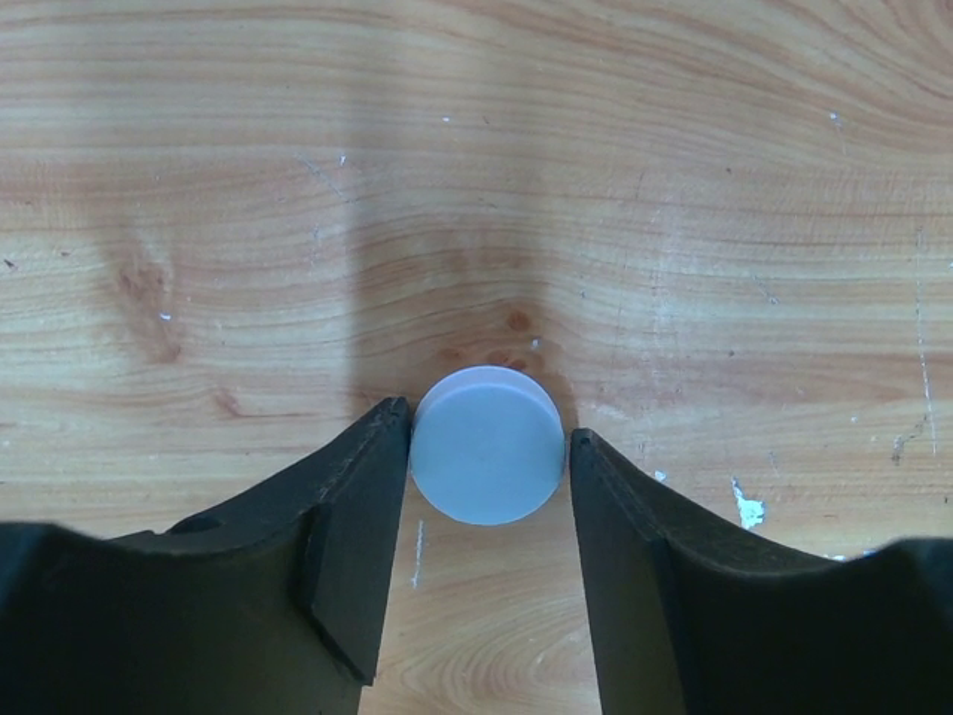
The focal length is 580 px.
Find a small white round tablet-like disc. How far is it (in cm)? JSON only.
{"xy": [487, 446], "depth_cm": 13.8}
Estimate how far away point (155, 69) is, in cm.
12.8
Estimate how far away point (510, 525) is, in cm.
16.3
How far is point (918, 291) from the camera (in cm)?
14.4
